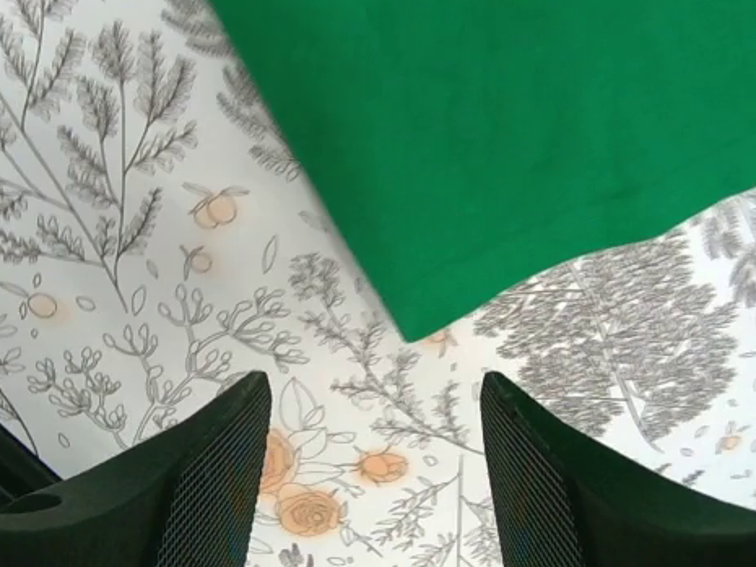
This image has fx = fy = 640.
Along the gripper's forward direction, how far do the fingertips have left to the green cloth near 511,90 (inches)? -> 3.8 in
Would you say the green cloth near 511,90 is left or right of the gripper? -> Right
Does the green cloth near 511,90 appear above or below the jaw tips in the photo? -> Above
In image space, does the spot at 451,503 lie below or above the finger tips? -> Below
